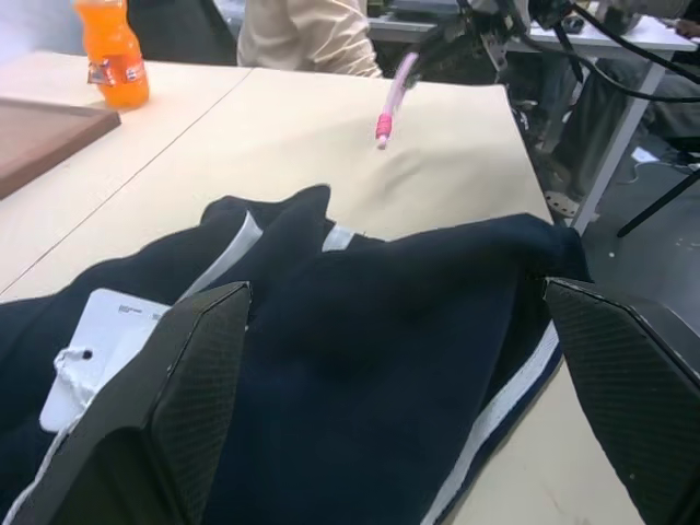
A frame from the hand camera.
Along the camera's viewing axis, point (606,300) is eight centimetres out.
Along the camera's viewing axis, point (616,405) is eight centimetres out.
Taking depth into account, point (606,300) and point (34,410) are twenty-two centimetres apart.
Point (34,410) has a depth from the camera of nineteen centimetres.
